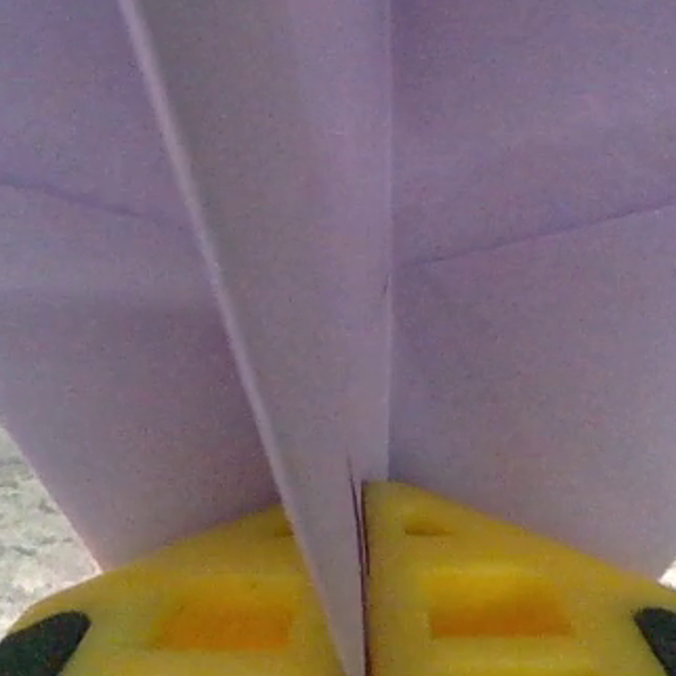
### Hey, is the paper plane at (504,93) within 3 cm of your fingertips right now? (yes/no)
no

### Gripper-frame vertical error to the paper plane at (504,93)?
4.7 cm up

